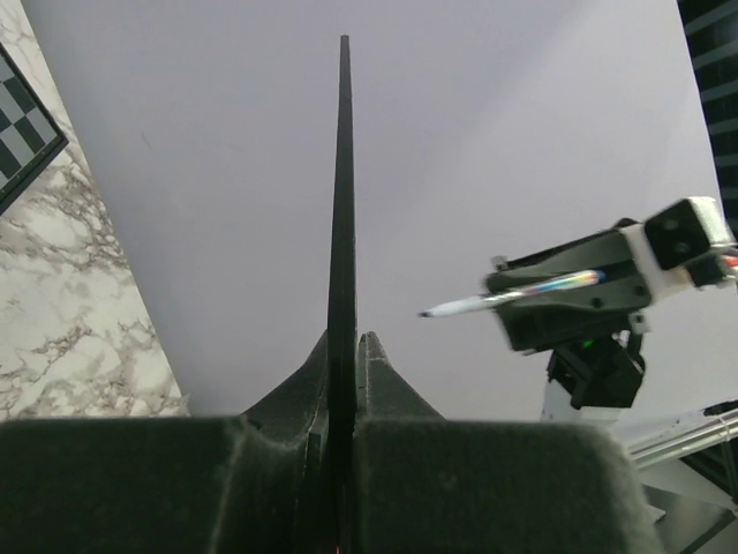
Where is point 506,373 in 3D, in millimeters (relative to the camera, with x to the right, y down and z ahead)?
(232, 156, 776)

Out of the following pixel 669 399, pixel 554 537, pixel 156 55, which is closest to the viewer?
pixel 554 537

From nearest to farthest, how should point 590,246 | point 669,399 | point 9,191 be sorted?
point 590,246
point 9,191
point 669,399

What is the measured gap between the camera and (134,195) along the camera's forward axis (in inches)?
27.65

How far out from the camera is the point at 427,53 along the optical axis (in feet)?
2.31

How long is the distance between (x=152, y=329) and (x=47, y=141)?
285 millimetres

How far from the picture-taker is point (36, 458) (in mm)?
32

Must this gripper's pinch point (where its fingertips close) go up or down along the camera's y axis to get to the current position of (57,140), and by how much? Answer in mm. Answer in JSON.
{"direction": "up", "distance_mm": 194}

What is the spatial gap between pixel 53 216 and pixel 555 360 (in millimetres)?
590

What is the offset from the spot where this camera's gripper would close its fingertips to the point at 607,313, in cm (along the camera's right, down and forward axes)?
(16.2, 0.2, 14.9)

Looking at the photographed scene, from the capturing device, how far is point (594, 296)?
29.4 centimetres

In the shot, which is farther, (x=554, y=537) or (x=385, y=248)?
(x=385, y=248)

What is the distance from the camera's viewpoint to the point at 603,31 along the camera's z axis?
711mm

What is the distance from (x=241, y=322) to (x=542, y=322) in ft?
1.79

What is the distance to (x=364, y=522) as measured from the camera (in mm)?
30

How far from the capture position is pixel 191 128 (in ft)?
2.30

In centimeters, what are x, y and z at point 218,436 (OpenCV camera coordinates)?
(-1.2, 1.2, 3.5)

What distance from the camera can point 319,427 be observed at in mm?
75

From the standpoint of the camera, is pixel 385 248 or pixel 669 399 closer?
pixel 385 248

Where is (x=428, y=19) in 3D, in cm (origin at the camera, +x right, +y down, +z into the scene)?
(8.8, -41.0, 69.8)

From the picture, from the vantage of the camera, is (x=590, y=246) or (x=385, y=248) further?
(x=385, y=248)

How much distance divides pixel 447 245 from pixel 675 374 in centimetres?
48.0

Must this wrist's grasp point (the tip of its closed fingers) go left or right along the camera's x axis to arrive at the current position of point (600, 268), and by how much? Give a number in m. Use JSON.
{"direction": "right", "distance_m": 0.161}

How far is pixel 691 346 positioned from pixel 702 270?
0.62m

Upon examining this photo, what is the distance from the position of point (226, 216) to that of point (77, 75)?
0.990 feet

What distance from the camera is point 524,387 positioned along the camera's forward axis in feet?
2.57

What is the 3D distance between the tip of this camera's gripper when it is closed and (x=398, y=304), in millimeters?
601
